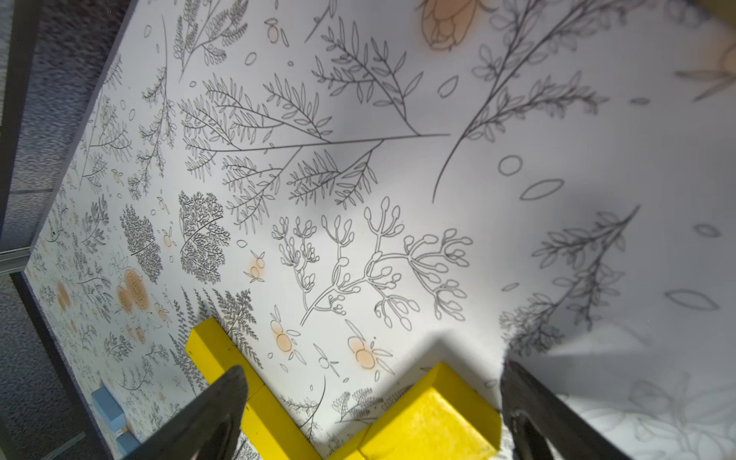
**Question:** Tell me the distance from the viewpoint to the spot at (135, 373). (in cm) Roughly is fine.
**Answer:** ~31 cm

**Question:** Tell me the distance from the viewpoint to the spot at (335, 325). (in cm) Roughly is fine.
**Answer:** ~14 cm

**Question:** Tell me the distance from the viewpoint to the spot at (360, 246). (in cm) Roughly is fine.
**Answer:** ~12 cm

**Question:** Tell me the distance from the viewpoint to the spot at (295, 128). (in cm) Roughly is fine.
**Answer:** ~12 cm

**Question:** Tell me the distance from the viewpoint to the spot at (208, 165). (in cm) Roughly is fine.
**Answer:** ~15 cm

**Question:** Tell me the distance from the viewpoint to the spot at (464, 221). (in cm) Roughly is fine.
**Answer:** ~9 cm

